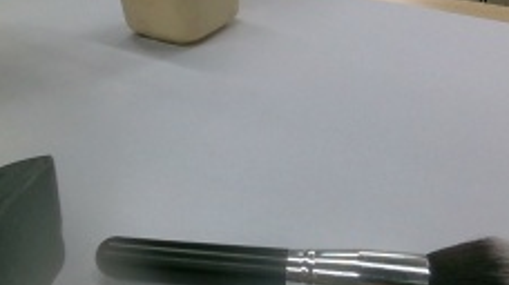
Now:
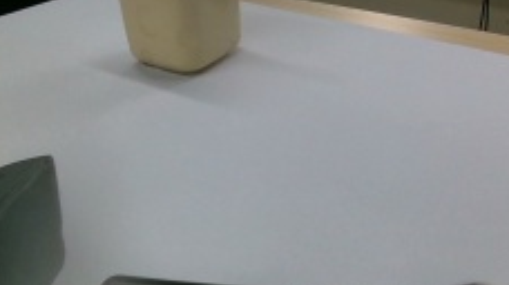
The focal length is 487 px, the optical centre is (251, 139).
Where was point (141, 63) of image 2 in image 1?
[137, 34]
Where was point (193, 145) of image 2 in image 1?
[192, 113]
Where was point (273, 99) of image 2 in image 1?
[273, 67]
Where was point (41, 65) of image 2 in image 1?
[34, 38]
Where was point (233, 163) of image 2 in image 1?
[233, 129]
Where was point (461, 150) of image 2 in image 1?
[467, 114]
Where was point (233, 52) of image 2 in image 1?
[231, 23]
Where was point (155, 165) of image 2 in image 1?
[153, 133]
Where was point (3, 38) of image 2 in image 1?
out of view
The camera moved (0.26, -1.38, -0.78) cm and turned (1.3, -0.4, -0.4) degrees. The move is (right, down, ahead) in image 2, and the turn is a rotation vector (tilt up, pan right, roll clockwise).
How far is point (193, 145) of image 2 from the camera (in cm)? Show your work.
In image 1: (192, 113)
Lens distortion: small
Corrected for the turn = (192, 113) rotated by (-1.3, 0.4, 0.4) degrees = (196, 124)
Disparity in y = 124 - 145 = -21 px
Pixels from centre = 124 - 139 = -15 px
Depth = (focal length * move down - pixels from centre * move ahead) / disparity = (487 * (-1.38) - (-15) * (-0.78)) / (-21) = (-672.06 - 11.7) / (-21) = -683.76 / (-21) = 32.6 cm
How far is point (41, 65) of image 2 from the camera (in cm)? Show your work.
In image 1: (34, 38)
Lens distortion: small
Corrected for the turn = (34, 38) rotated by (-1.3, 0.4, 0.4) degrees = (40, 48)
Disparity in y = 48 - 65 = -17 px
Pixels from centre = 48 - 139 = -91 px
Depth = (focal length * move down - pixels from centre * move ahead) / disparity = (487 * (-1.38) - (-91) * (-0.78)) / (-17) = (-672.06 - 70.98) / (-17) = -743.04 / (-17) = 43.7 cm
